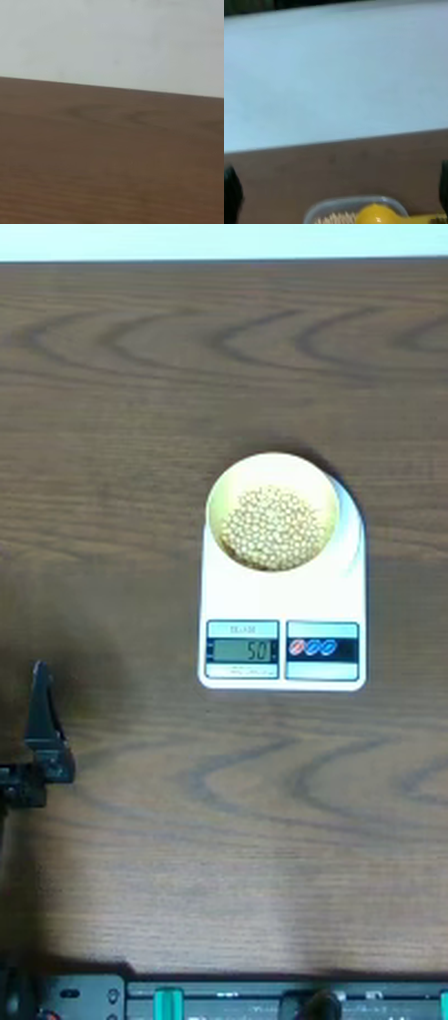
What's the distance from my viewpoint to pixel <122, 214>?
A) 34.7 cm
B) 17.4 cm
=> A)
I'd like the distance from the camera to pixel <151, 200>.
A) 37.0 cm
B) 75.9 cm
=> A)
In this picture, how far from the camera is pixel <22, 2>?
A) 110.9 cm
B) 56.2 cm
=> B)
